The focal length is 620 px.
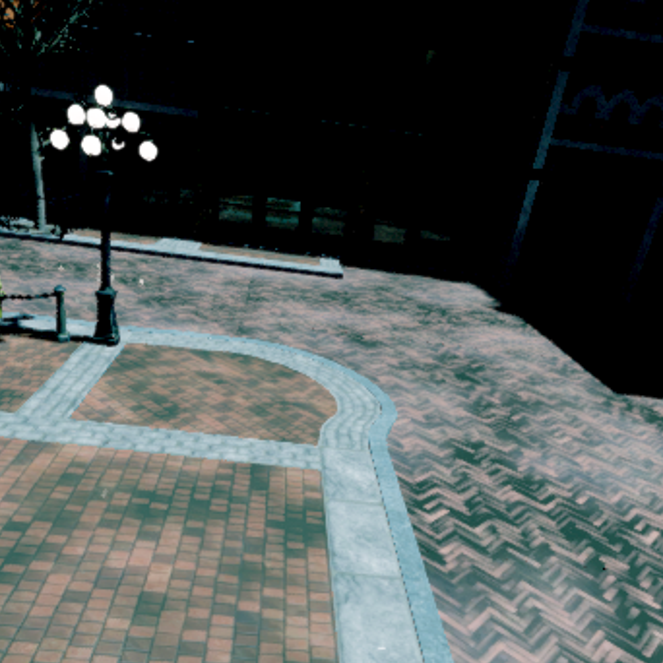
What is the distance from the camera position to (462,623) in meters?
5.08

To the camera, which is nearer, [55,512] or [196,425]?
[55,512]

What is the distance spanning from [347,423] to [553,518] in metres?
2.89

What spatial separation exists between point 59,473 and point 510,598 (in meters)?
4.68

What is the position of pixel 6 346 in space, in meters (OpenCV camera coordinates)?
(-5.05, 0.26, 9.48)

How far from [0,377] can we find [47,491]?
10.4 feet

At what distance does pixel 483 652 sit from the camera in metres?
4.78

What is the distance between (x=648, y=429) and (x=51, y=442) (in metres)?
9.11

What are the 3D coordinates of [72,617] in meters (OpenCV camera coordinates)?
(-1.96, 2.16, 4.28)

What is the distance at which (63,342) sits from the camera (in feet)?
32.5

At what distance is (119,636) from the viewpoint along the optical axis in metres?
4.17

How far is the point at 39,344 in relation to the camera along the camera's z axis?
9.75m

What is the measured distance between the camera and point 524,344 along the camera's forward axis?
47.6ft

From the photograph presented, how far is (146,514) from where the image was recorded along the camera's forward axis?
5.72 meters

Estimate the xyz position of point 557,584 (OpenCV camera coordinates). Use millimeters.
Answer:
(2208, 2481, 5844)

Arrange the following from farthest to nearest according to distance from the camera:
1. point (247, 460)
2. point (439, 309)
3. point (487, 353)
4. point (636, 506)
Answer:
point (439, 309) → point (487, 353) → point (636, 506) → point (247, 460)

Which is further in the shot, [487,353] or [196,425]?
[487,353]

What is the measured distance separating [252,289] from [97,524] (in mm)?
10758

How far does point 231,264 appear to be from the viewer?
18.3 metres

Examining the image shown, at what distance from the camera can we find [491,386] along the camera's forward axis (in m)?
11.3

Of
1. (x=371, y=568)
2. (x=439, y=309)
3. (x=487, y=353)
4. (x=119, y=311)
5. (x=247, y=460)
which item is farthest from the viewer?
(x=439, y=309)

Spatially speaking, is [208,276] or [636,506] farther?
[208,276]

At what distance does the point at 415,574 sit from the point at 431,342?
8.48 metres
